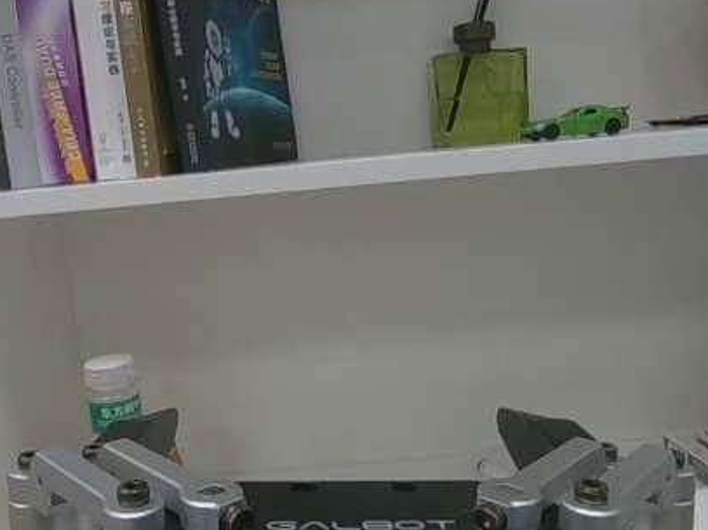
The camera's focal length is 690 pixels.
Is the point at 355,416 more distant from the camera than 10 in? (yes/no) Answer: yes
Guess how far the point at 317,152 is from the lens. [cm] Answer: Estimated at 61.9 cm.
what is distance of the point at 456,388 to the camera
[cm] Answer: Around 76.2 cm.
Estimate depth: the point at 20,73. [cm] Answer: Its depth is about 52.3 cm.
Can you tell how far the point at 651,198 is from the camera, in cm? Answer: The camera is 73.9 cm from the point at 651,198.
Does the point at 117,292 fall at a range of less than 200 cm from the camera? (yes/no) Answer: yes
